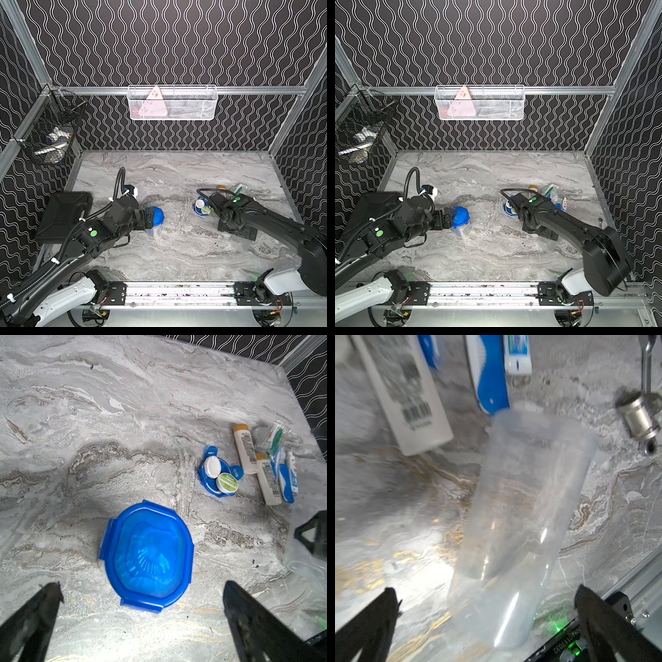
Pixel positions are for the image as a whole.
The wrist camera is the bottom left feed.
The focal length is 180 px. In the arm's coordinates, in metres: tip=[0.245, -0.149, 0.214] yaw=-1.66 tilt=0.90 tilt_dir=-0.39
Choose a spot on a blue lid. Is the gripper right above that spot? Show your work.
Blue lid: pixel (148, 552)
Going straight down, the gripper lands at: (117, 584)
Offset right in the picture ≈ 0.025 m
Offset up in the picture ≈ 0.022 m
Picture right, in the arm's axes = (cos(yaw), sin(yaw)) = (cos(-1.66), sin(-1.66)) = (-0.089, -0.996)
Picture up, in the arm's axes = (-sin(yaw), cos(yaw)) = (0.996, -0.089)
Move = offset right · picture right + offset up · picture up = 0.025 · (-0.089, -0.996) + 0.022 · (0.996, -0.089) = (0.020, -0.027) m
Target = tip + move = (0.245, -0.149) + (0.020, -0.027) = (0.265, -0.176) m
Length of the move = √(0.020² + (-0.027)²) = 0.034 m
Lined up (within 0.02 m)? 0.034 ≥ 0.02, so no
